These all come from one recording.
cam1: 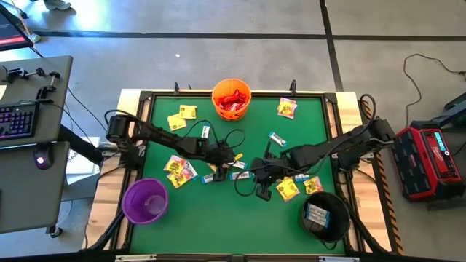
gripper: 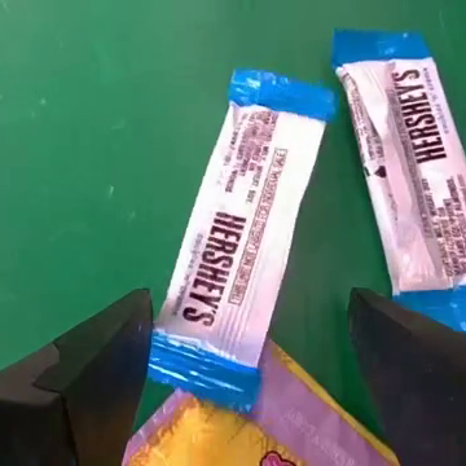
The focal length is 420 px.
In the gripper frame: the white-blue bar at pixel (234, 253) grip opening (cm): 2.9
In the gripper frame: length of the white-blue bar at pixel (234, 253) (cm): 9.3
